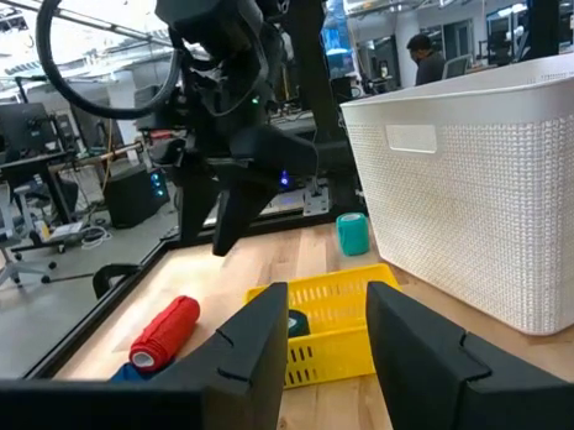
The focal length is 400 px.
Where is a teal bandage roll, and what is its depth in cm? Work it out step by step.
Pixel: (351, 223)
Opposite edges: (350, 213), (355, 255)
Size in the image = √((355 − 350)² + (255 − 213)²) = 42 px
Actual size ≈ 6.4 cm
Distance from the camera = focal length × actual size ÷ size in the image = 400 × 6.4 ÷ 42 = 61.0 cm
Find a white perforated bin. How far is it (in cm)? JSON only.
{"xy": [520, 156], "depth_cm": 28.8}
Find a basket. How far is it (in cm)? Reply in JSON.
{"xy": [328, 357], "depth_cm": 33.7}
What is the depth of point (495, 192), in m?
0.311
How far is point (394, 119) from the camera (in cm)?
37.0
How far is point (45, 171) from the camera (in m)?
3.862
